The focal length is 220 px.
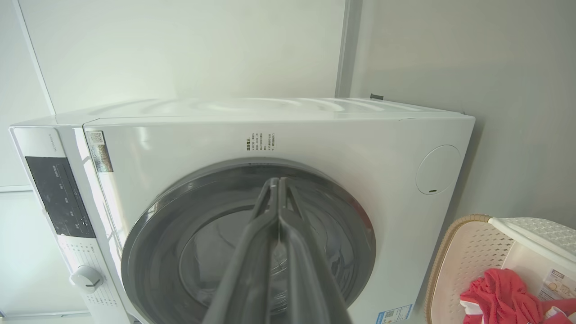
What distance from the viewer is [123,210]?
38.7 centimetres

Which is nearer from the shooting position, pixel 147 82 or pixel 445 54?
pixel 445 54

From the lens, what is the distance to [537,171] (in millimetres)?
367

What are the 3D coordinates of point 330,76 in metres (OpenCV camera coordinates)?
(0.187, -0.459, 0.985)

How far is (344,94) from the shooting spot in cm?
103.9

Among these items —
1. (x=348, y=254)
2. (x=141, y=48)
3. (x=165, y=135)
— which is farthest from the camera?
(x=141, y=48)

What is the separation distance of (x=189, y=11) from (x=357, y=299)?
109.4 centimetres

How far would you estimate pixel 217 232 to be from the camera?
45.6 centimetres

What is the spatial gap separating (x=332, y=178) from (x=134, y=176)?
0.346m

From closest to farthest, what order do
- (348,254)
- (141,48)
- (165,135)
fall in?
(165,135) < (348,254) < (141,48)

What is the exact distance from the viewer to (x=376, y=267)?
0.548 m

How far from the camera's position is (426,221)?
20.61 inches

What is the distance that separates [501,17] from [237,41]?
791 millimetres

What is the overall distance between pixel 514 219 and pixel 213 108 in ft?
1.836

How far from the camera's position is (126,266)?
0.398 m

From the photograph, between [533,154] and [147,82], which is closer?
[533,154]

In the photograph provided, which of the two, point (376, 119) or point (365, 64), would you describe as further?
point (365, 64)

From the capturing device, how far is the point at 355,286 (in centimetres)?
52.2

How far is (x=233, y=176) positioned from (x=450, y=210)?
1.752ft

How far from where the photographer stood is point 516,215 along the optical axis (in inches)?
15.78

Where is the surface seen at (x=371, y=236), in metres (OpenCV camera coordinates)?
(0.177, 0.119, 0.469)

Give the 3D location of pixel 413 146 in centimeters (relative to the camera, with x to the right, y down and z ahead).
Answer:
(25.0, -6.8, 44.3)

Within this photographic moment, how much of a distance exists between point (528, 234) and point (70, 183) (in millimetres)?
693
